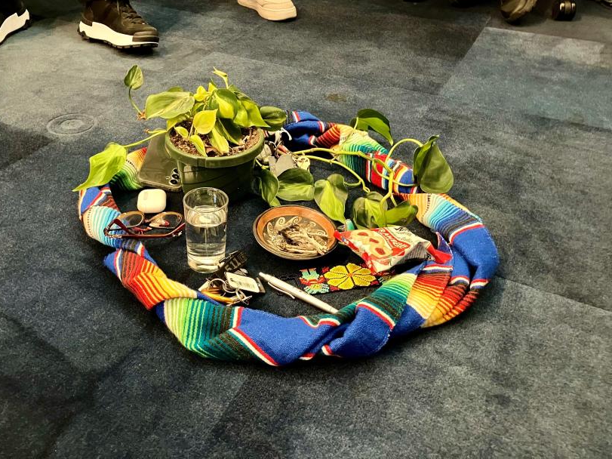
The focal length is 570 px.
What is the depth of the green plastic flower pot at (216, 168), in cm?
93.4
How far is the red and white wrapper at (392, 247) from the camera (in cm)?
84.9
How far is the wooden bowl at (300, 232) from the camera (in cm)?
94.0
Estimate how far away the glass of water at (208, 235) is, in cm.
86.9
